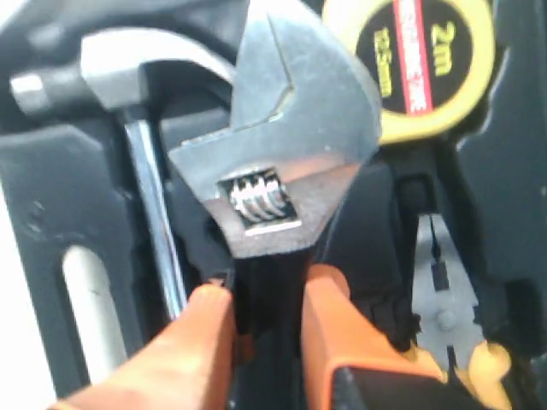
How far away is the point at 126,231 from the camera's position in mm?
172

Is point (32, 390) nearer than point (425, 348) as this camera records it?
No

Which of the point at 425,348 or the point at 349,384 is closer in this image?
the point at 349,384

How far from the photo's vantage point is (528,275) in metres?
0.154

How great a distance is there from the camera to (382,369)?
0.069 metres

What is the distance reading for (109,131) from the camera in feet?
0.566

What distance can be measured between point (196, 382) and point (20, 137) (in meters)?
0.150

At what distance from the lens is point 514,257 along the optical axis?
15.3cm

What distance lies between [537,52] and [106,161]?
164 millimetres

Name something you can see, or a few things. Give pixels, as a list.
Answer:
- adjustable wrench (282, 137)
- yellow tape measure (409, 61)

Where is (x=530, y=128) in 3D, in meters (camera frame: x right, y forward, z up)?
(0.090, 0.149, 0.021)

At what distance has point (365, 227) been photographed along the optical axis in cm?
16.3

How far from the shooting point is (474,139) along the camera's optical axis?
5.95 inches

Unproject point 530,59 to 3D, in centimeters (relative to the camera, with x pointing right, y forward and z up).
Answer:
(8.9, 14.7, 4.5)

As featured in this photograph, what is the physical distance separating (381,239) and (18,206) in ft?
0.488

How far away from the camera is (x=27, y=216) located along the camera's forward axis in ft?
0.580

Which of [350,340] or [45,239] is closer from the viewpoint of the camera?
[350,340]

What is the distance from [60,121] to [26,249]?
56 millimetres
